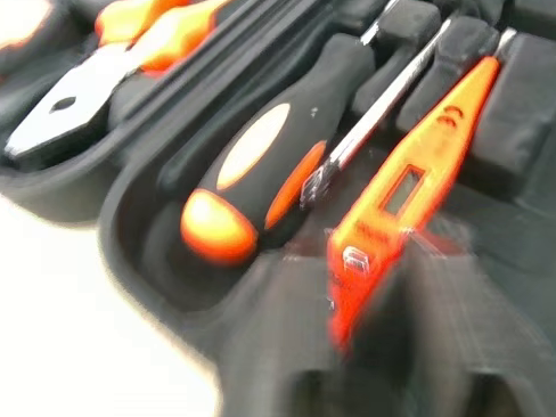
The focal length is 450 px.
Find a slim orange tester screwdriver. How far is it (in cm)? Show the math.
Location: (407, 190)
Edge pixels: (375, 174), (434, 212)
Apparent size = sqrt((434 - 375)^2 + (212 - 174)^2) = 70 px
Actual size: about 1.8 cm
Depth = focal length * actual size / apparent size = 450 * 1.8 / 70 = 11.6 cm
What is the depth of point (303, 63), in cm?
14.7
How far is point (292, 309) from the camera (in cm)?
7.1
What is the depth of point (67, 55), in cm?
15.8
